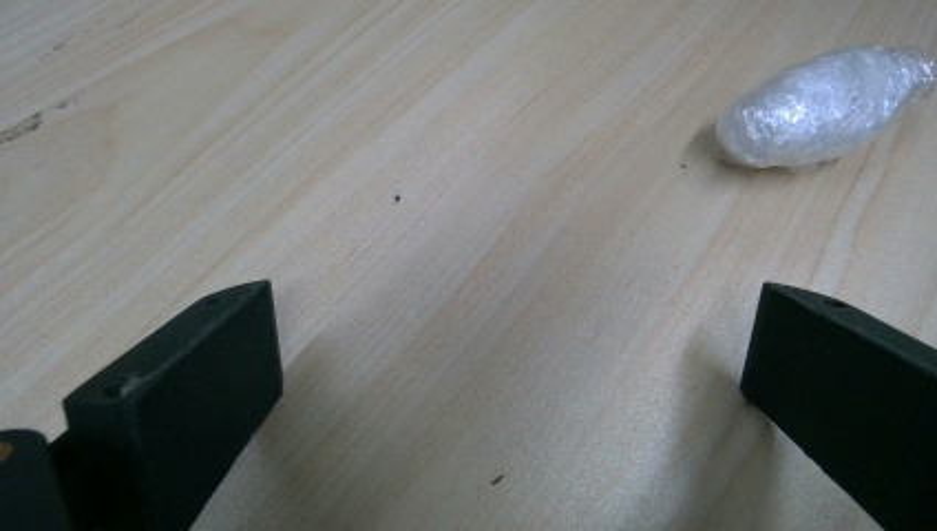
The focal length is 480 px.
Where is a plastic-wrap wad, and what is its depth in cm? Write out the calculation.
Pixel: (818, 111)
Opposite edges: (809, 62), (848, 151)
Size in the image = √((848 − 809)² + (151 − 62)²) = 97 px
Real size ≈ 2.3 cm
Depth = focal length × real size / size in the image = 480 × 2.3 / 97 = 11.4 cm
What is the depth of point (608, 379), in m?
0.098
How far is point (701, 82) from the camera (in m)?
0.136
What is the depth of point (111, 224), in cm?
11.5
